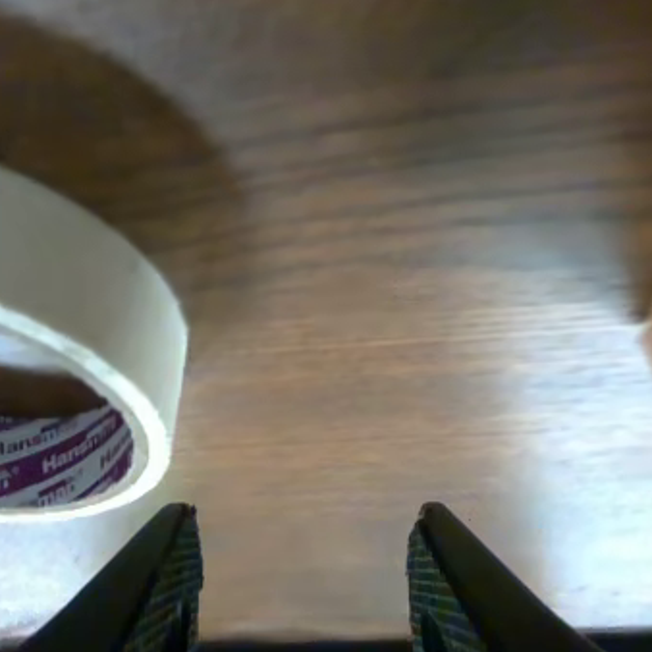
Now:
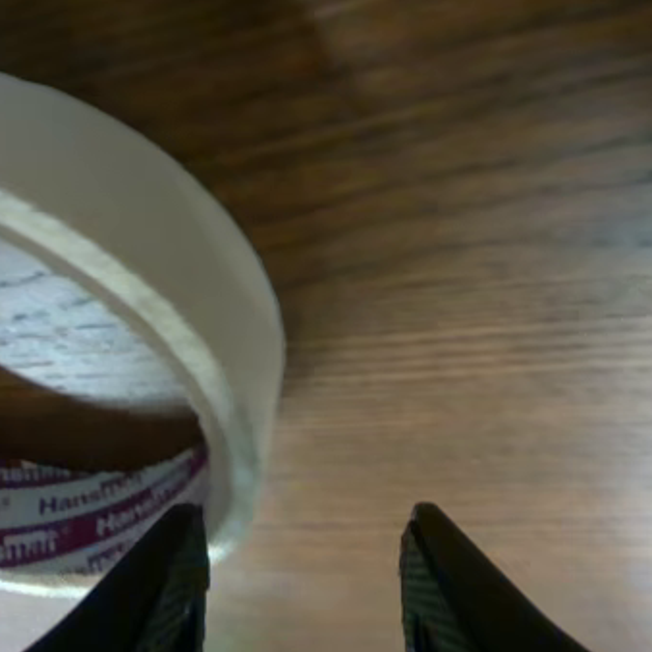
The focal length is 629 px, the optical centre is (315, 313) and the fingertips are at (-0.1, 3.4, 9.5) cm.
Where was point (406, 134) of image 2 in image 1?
[269, 192]
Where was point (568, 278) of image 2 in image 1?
[403, 285]
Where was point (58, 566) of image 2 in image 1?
[14, 500]
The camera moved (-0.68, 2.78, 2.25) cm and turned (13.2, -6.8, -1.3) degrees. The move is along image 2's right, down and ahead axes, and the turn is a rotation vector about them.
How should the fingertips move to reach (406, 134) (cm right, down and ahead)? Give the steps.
Match in image 1: (269, 192)
Lens distortion: small
Without the rotation = (269, 192) rotated by (-13.2, 6.8, 1.3) degrees = (345, 338)
Disparity in y = 338 - 134 = 204 px
Pixels from centre = 338 - 313 = 25 px
Depth = (focal length * move down - pixels from centre * move ahead) / disparity = (629 * 2.78 - 25 * 2.25) / 204 = (1748.62 - 56.25) / 204 = 1692.37 / 204 = 8.3 cm
Right of the camera = (x - centre x) * depth / focal length = (406 - 315) * 8.3 / 629 = 1.2 cm
Down from the camera = (y - centre y) * depth / focal length = (134 - 313) * 8.3 / 629 = -2.4 cm
From the fingertips = (right, down, depth) - fingertips = (1.2, -2.4, 8.3) - (-0.1, 3.4, 9.5) = (1.3, -5.8, -1.2) cm
Would the fingertips close on that exact spot? no
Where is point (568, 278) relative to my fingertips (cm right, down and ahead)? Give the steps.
Match in image 1: (403, 285)
Lens distortion: small
Without the rotation = (403, 285) rotated by (-13.2, 6.8, 1.3) degrees = (482, 436)
Disparity in y = 436 - 278 = 158 px
Pixels from centre = 436 - 313 = 123 px
Depth = (focal length * move down - pixels from centre * move ahead) / disparity = (629 * 2.78 - 123 * 2.25) / 158 = (1748.62 - 276.75) / 158 = 1471.87 / 158 = 9.3 cm
Right of the camera = (x - centre x) * depth / focal length = (568 - 315) * 9.3 / 629 = 3.7 cm
Down from the camera = (y - centre y) * depth / focal length = (278 - 313) * 9.3 / 629 = -0.5 cm
From the fingertips = (right, down, depth) - fingertips = (3.7, -0.5, 9.3) - (-0.1, 3.4, 9.5) = (3.8, -3.9, -0.2) cm
Would the fingertips close on that exact spot? no
